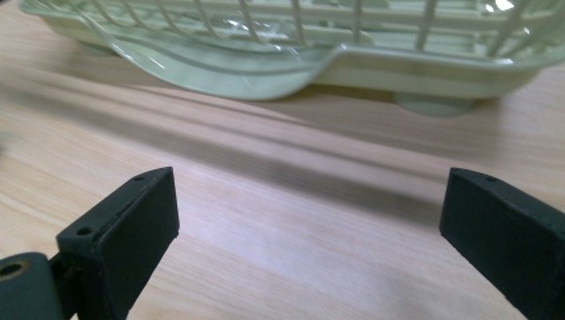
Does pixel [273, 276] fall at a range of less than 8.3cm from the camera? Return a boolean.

False

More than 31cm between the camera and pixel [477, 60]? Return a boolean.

False

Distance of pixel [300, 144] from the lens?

17.5cm or so.

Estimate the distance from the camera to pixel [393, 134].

I'd estimate 17.1cm.

